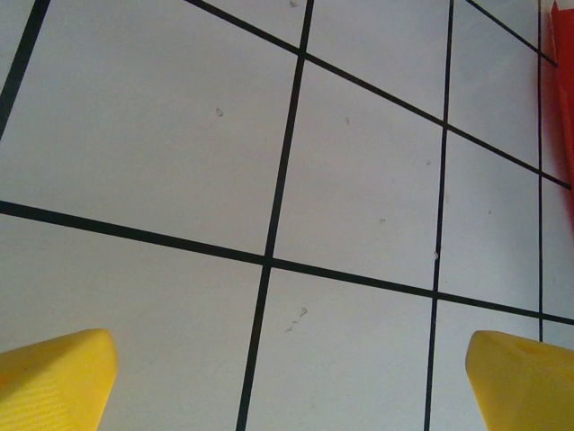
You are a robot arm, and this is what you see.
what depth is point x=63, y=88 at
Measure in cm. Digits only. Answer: 12.1
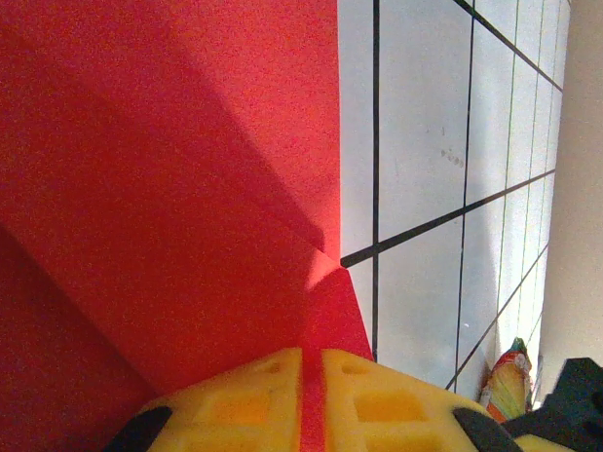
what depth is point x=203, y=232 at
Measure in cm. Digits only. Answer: 7.4
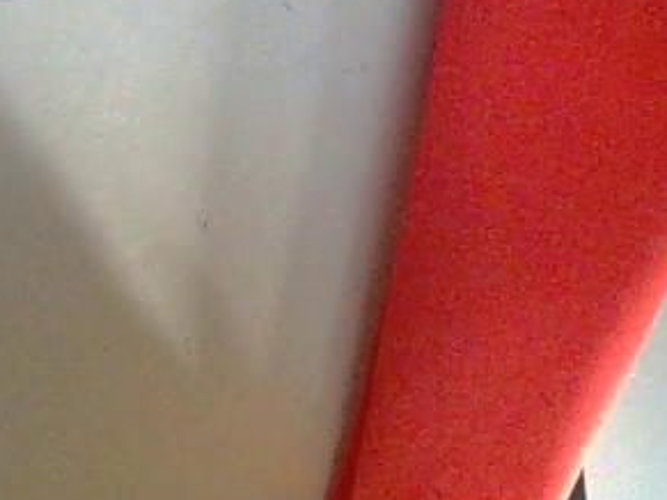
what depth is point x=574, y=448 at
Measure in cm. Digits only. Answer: 10.6
